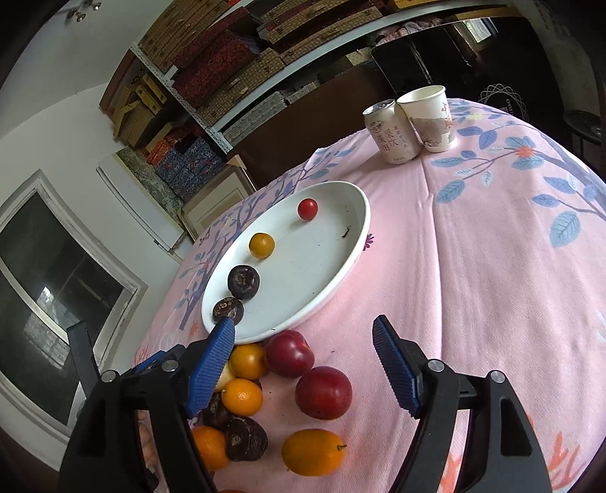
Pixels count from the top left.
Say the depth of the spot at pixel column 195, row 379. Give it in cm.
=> It's 6.7cm away.
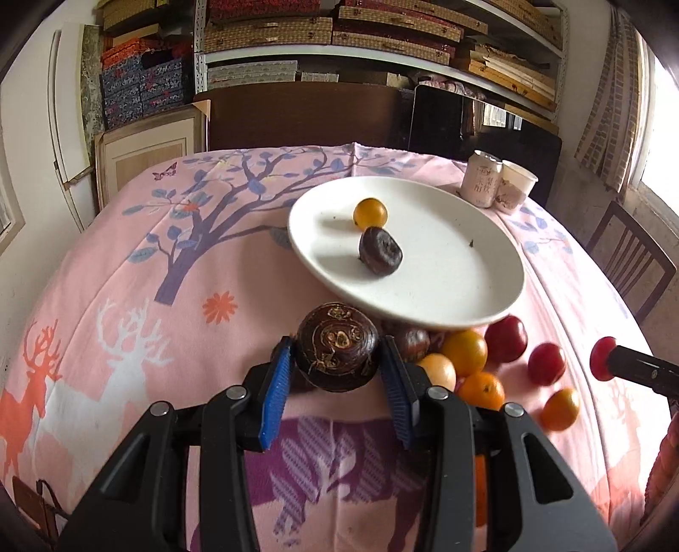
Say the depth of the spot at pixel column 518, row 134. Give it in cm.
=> It's 90.9cm away.
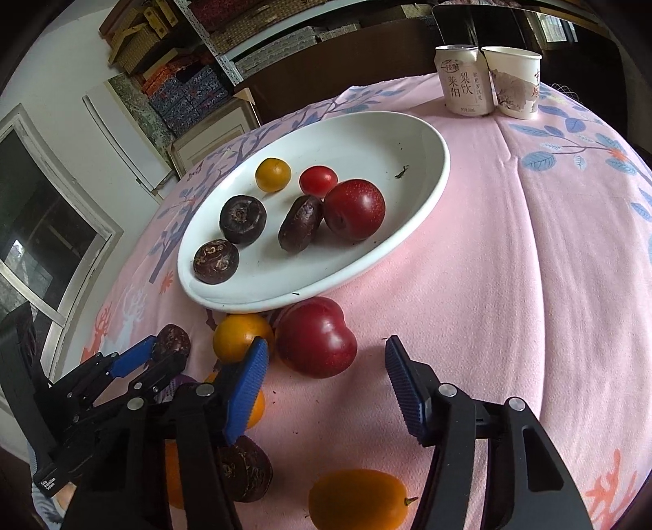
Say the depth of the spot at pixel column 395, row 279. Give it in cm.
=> It's 14.5cm away.
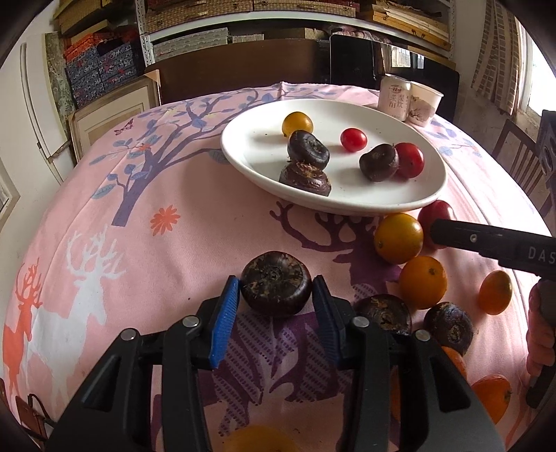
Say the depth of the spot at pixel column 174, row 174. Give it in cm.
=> It's 22.2cm away.
